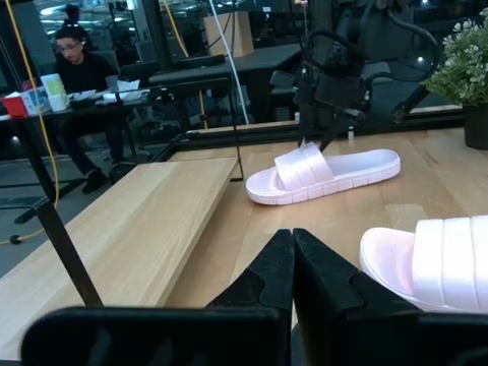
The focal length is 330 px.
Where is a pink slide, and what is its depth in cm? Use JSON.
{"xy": [307, 176], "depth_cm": 50.9}
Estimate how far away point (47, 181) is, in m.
2.760
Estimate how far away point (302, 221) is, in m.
0.472
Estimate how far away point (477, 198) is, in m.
0.454
